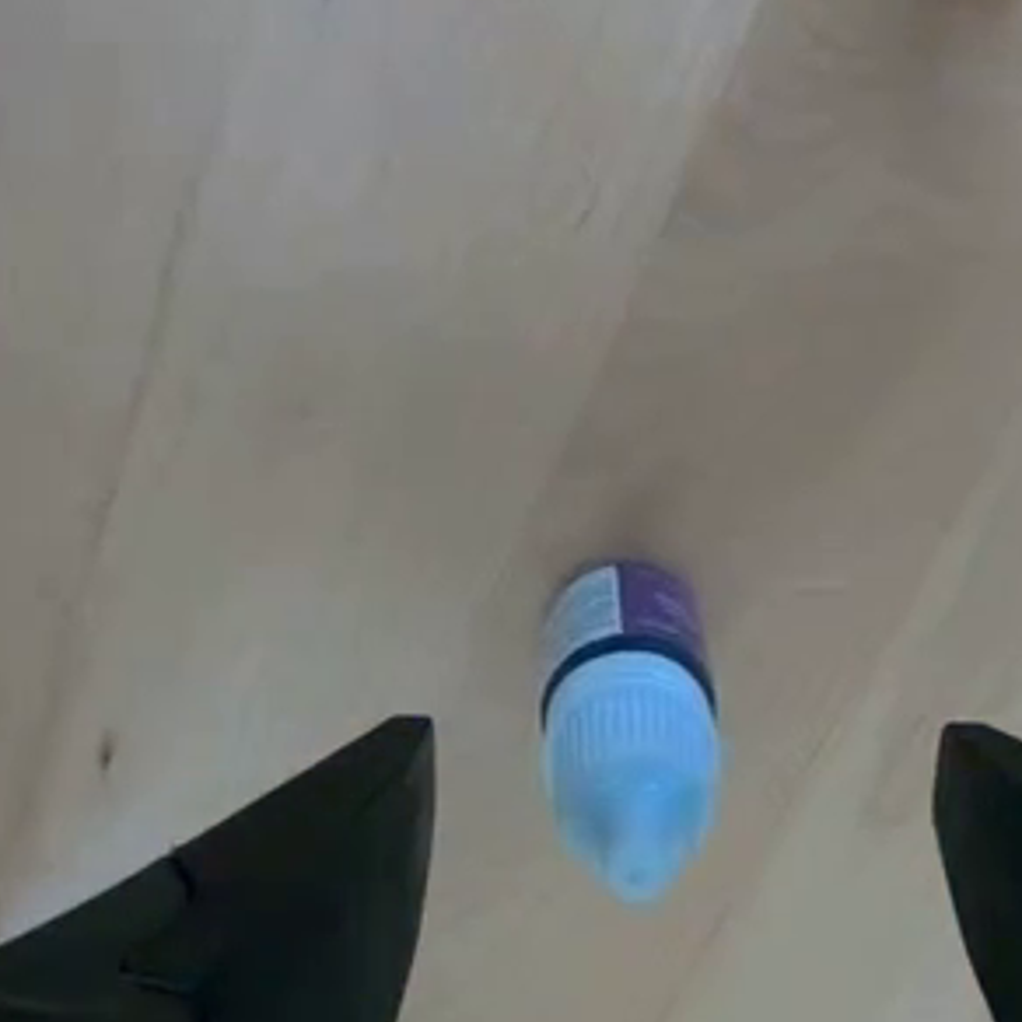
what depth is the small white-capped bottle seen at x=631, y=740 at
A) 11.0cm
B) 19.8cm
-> A
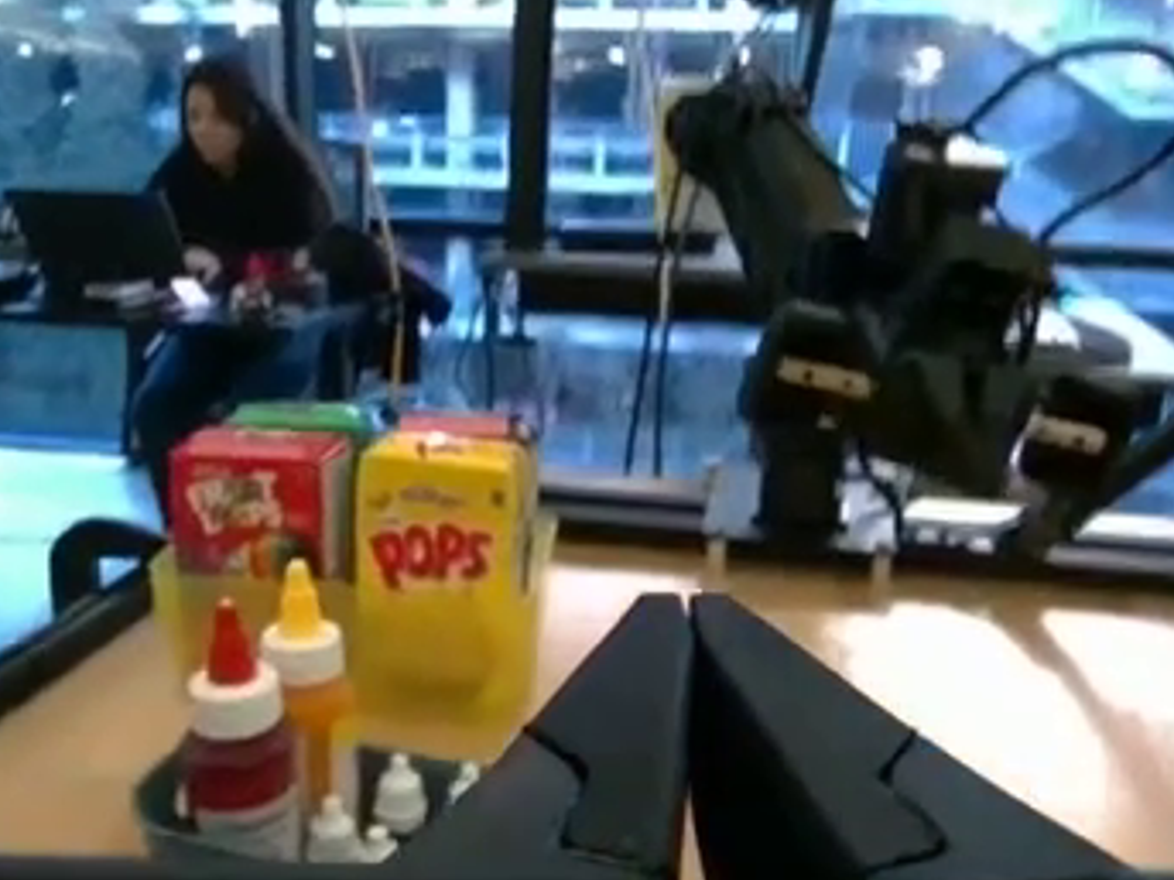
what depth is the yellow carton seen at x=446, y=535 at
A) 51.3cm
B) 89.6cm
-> A
